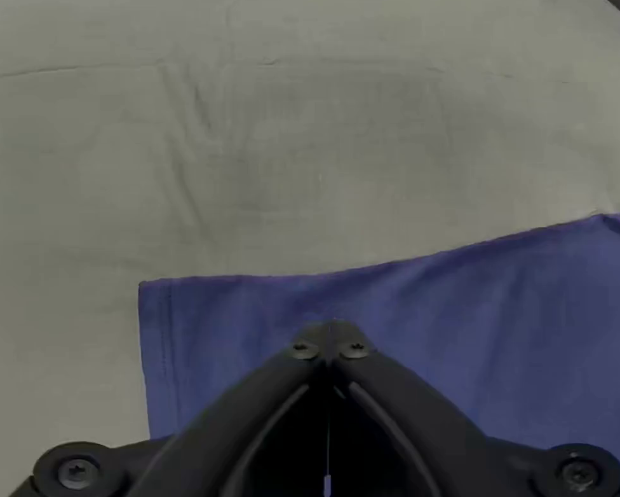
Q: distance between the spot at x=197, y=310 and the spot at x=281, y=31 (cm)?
about 27.8 centimeters
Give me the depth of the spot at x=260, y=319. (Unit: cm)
about 18.9 centimeters
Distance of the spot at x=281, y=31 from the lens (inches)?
about 12.3 inches
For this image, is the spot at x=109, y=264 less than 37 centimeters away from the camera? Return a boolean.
true
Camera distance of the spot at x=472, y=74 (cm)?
about 32.5 centimeters
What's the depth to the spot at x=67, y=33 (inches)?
about 10.9 inches
